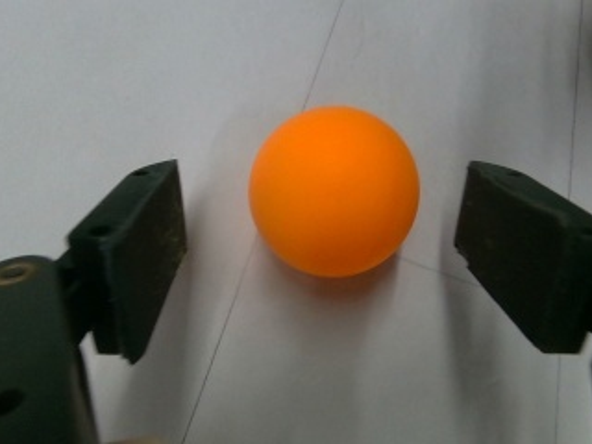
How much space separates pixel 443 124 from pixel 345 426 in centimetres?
9.8

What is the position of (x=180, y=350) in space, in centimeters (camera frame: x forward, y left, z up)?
(9.9, 2.9, -3.2)

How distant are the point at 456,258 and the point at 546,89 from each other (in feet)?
0.264

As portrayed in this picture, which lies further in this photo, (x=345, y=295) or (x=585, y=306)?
(x=345, y=295)

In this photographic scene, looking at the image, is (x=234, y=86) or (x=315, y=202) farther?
(x=234, y=86)

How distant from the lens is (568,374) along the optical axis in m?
0.112

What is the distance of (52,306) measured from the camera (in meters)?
0.058

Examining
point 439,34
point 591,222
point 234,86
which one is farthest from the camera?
point 439,34

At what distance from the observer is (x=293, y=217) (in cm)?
8.2

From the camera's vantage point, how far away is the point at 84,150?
0.112 metres

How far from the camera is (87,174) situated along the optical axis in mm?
110

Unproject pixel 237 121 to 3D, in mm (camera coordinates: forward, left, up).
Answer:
(123, 18, 31)

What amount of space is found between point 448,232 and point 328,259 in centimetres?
5.4

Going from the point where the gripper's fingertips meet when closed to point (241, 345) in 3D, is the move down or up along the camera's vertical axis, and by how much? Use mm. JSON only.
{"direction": "down", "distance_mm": 36}

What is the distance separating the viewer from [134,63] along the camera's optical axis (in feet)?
0.408

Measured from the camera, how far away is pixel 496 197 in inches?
3.43

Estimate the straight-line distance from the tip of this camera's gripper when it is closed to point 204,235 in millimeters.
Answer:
31

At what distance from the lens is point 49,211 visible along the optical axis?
0.105 m

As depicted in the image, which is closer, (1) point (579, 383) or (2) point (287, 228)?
(2) point (287, 228)

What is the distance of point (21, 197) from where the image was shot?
0.344 feet

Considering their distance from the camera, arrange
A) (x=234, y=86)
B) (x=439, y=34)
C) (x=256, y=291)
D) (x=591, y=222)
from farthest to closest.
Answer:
(x=439, y=34) → (x=234, y=86) → (x=256, y=291) → (x=591, y=222)

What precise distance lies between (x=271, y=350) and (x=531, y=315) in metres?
0.060

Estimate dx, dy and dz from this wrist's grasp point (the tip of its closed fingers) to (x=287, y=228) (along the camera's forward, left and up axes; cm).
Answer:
(-2.4, 0.6, -0.6)

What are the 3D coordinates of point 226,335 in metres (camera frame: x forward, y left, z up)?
(0.102, 0.018, -0.029)

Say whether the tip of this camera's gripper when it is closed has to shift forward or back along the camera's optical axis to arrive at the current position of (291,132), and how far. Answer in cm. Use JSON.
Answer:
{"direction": "back", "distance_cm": 2.3}

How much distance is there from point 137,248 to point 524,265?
0.075 m

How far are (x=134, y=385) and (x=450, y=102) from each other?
13.0cm
